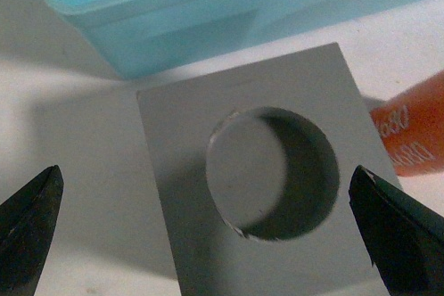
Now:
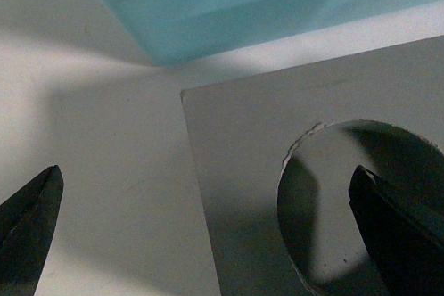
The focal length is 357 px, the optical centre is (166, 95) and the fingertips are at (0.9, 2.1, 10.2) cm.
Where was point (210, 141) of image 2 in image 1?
[157, 127]
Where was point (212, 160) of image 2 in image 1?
[160, 141]
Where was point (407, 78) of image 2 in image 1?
[298, 75]
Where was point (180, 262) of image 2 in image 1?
[146, 241]
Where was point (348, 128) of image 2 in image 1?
[257, 114]
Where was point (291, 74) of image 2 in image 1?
[215, 76]
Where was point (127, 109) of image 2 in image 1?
[99, 115]
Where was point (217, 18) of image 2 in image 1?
[165, 38]
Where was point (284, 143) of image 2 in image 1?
[210, 126]
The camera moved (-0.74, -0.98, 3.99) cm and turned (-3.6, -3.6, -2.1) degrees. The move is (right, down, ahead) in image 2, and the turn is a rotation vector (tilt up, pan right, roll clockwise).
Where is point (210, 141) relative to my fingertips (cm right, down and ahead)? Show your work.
Match in image 1: (157, 127)
Lens distortion: small
Without the rotation = (157, 127) rotated by (3.6, 3.6, 2.1) degrees = (179, 105)
Disparity in y = 105 - 141 = -36 px
Pixels from centre = 105 - 95 = 10 px
Depth = (focal length · move down - pixels from centre · move ahead) / disparity = (357 · (-0.98) - 10 · 3.99) / (-36) = (-349.86 - 39.9) / (-36) = -389.76 / (-36) = 10.8 cm
Right of the camera = (x - centre x) · depth / focal length = (210 - 166) · 10.8 / 357 = 1.3 cm
Down from the camera = (y - centre y) · depth / focal length = (141 - 95) · 10.8 / 357 = 1.4 cm
From the fingertips = (right, down, depth) - fingertips = (1.3, 1.4, 10.8) - (0.9, 2.1, 10.2) = (0.4, -0.7, 0.6) cm
Between the fingers? maybe
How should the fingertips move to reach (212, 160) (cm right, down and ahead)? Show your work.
Match in image 1: (160, 141)
Lens distortion: small
Without the rotation = (160, 141) rotated by (3.6, 3.6, 2.1) degrees = (181, 119)
Disparity in y = 119 - 160 = -41 px
Pixels from centre = 119 - 95 = 24 px
Depth = (focal length · move down - pixels from centre · move ahead) / disparity = (357 · (-0.98) - 24 · 3.99) / (-41) = (-349.86 - 95.76) / (-41) = -445.62 / (-41) = 10.9 cm
Right of the camera = (x - centre x) · depth / focal length = (212 - 166) · 10.9 / 357 = 1.4 cm
Down from the camera = (y - centre y) · depth / focal length = (160 - 95) · 10.9 / 357 = 2.0 cm
From the fingertips = (right, down, depth) - fingertips = (1.4, 2.0, 10.9) - (0.9, 2.1, 10.2) = (0.5, -0.1, 0.7) cm
Between the fingers? maybe
